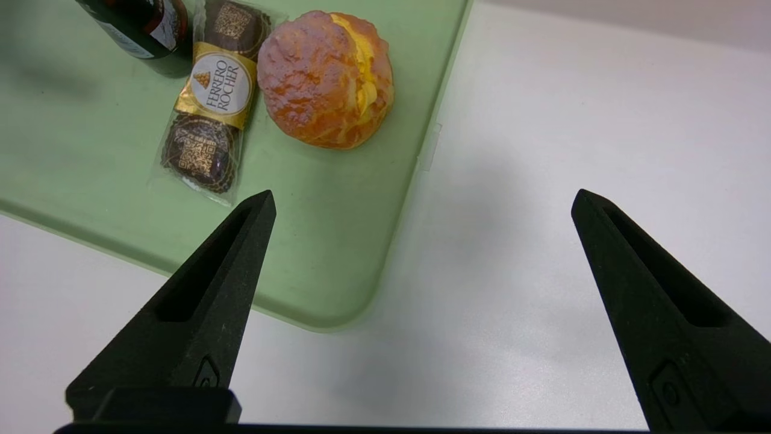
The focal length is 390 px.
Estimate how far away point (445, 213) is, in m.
0.234
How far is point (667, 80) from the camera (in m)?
0.226
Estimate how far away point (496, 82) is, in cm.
24.0
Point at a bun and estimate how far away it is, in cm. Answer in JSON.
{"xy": [325, 78], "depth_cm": 19.4}
